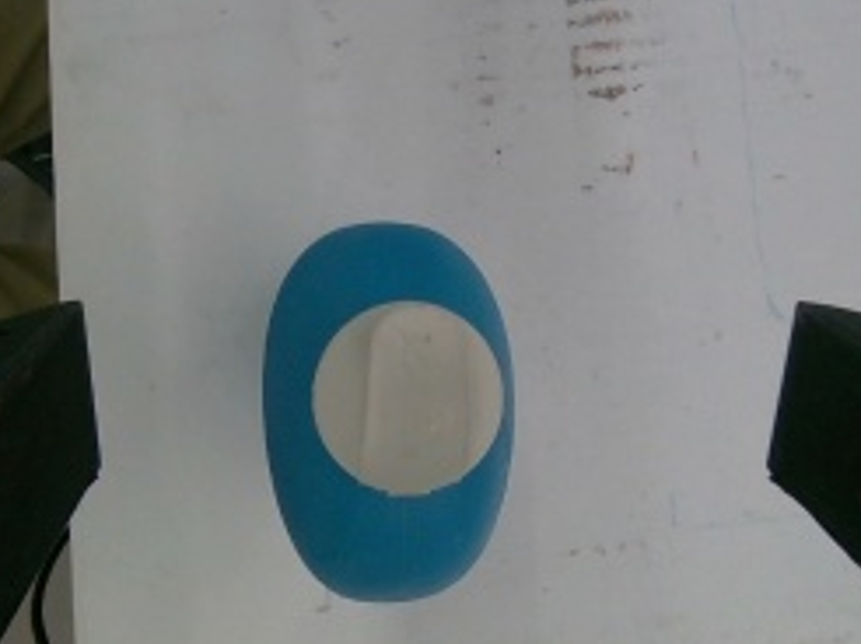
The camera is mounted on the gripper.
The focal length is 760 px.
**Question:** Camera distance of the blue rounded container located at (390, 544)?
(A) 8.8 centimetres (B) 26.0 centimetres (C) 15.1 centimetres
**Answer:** C

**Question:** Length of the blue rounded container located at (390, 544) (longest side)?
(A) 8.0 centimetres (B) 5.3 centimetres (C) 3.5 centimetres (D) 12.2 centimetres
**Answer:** A

